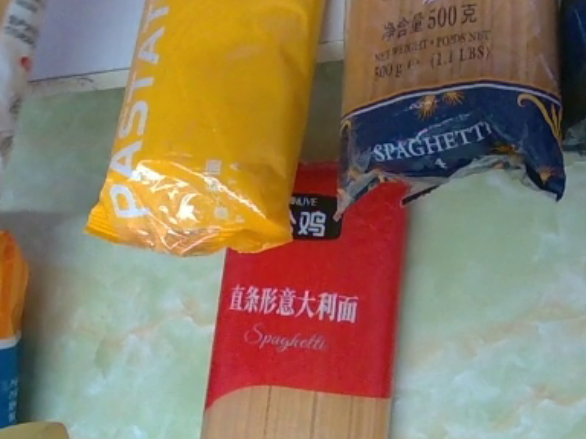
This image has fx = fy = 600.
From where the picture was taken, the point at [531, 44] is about 7.0 in away.
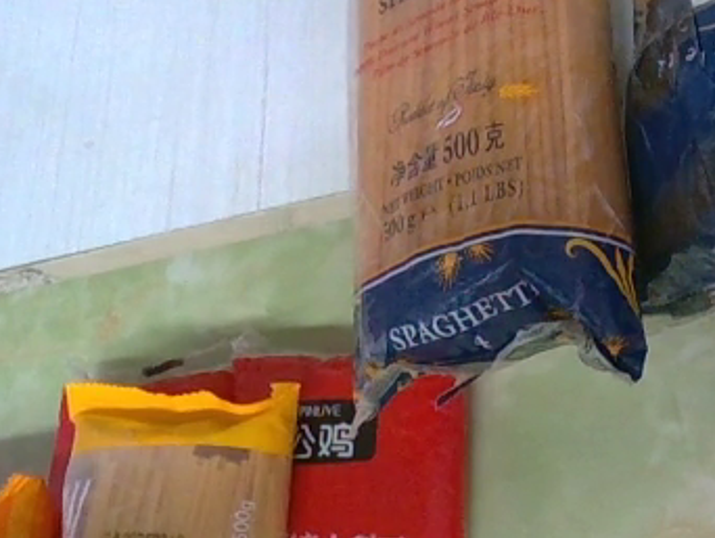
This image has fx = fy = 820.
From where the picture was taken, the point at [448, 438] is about 10.2 in away.
